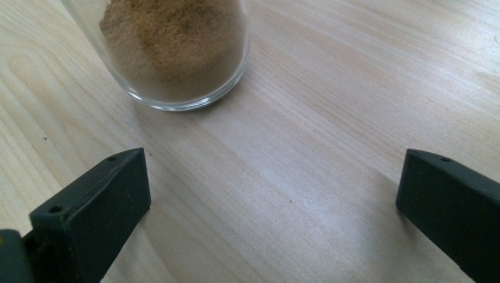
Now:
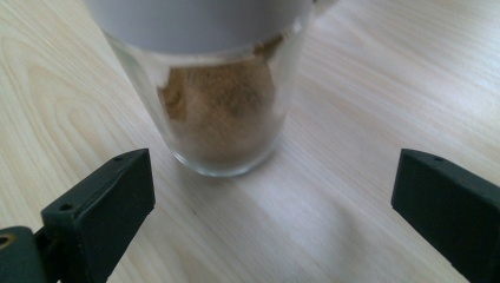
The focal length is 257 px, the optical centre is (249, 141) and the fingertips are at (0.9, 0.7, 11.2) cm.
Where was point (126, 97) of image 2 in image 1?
[76, 41]
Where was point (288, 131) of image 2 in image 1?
[256, 66]
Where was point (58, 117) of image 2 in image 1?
out of view
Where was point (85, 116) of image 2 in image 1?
[28, 62]
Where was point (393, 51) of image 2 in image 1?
out of view
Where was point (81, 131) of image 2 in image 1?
[22, 77]
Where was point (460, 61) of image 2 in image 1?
out of view
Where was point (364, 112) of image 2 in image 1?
[343, 46]
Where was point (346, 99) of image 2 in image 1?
[322, 34]
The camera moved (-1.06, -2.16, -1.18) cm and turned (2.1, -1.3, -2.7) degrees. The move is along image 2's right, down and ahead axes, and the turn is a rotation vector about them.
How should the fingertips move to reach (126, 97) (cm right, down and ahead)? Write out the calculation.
Same point in image 1: (76, 41)
Lens distortion: small
Without the rotation = (76, 41) rotated by (-2.1, 1.3, 2.7) degrees = (91, 45)
Parallax in y = 45 - 97 = -52 px
Pixels from centre = 45 - 141 = -96 px
Depth = (focal length * move down - pixels from centre * move ahead) / parallax = (257 * (-2.16) - (-96) * (-1.18)) / (-52) = (-555.12 - 113.28) / (-52) = -668.4 / (-52) = 12.9 cm
Right of the camera = (x - centre x) * depth / focal length = (126 - 249) * 12.9 / 257 = -6.2 cm
Down from the camera = (y - centre y) * depth / focal length = (97 - 141) * 12.9 / 257 = -2.2 cm
Offset = (right, down, depth) - fingertips = (-6.2, -2.2, 12.9) - (0.9, 0.7, 11.2) = (-7.1, -2.9, 1.7) cm
Between the fingers? no
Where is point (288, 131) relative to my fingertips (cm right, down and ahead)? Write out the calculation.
Same point in image 1: (256, 66)
Lens distortion: small
Without the rotation = (256, 66) rotated by (-2.1, 1.3, 2.7) degrees = (265, 77)
Parallax in y = 77 - 131 = -54 px
Pixels from centre = 77 - 141 = -64 px
Depth = (focal length * move down - pixels from centre * move ahead) / parallax = (257 * (-2.16) - (-64) * (-1.18)) / (-54) = (-555.12 - 75.52) / (-54) = -630.64 / (-54) = 11.7 cm
Right of the camera = (x - centre x) * depth / focal length = (288 - 249) * 11.7 / 257 = 1.8 cm
Down from the camera = (y - centre y) * depth / focal length = (131 - 141) * 11.7 / 257 = -0.5 cm
Offset = (right, down, depth) - fingertips = (1.8, -0.5, 11.7) - (0.9, 0.7, 11.2) = (0.9, -1.2, 0.5) cm
Between the fingers? maybe
